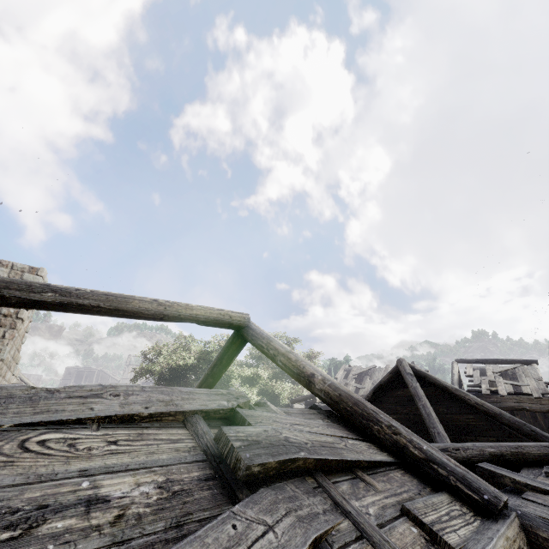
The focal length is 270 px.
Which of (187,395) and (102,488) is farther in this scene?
(187,395)

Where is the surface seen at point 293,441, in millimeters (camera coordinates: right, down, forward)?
(179, 1552, 2553)

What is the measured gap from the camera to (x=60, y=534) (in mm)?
1309

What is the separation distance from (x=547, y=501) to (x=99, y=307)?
690cm

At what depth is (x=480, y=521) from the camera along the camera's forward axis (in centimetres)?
270

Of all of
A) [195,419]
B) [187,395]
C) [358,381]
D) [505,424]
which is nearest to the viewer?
[195,419]

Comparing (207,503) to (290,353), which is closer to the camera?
(207,503)

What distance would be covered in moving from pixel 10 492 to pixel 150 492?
695mm

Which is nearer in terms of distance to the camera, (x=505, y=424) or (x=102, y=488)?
(x=102, y=488)

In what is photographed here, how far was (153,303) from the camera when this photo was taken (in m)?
5.38

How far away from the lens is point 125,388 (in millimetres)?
2541

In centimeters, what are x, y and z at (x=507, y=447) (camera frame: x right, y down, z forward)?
(486, 360, 572)

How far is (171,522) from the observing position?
1.57 meters

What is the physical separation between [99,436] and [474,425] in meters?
12.8

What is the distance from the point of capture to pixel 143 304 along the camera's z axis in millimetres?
5246

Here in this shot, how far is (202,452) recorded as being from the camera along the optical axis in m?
2.23

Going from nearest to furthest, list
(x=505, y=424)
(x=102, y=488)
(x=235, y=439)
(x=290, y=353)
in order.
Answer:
(x=102, y=488), (x=235, y=439), (x=290, y=353), (x=505, y=424)

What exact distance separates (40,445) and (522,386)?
922 inches

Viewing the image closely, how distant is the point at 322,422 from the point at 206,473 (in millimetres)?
2232

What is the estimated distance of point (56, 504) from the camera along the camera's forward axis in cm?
143

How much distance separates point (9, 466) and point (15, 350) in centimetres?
1484

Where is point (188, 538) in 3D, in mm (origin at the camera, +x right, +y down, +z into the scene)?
(-419, 1282, 1334)

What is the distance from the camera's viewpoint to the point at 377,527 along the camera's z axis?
7.09 ft
